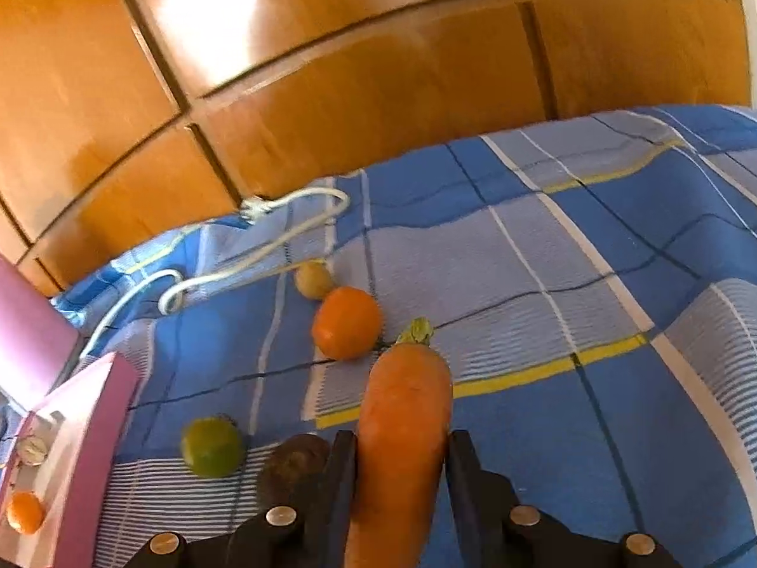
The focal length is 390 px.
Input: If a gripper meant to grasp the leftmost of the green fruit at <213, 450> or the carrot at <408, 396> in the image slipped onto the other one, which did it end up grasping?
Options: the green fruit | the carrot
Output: the carrot
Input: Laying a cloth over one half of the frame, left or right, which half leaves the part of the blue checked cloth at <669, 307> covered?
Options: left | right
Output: right
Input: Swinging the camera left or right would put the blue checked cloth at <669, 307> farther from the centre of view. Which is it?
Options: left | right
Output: left
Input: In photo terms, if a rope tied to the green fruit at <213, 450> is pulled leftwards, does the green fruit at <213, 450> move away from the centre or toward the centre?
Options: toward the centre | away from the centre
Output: away from the centre
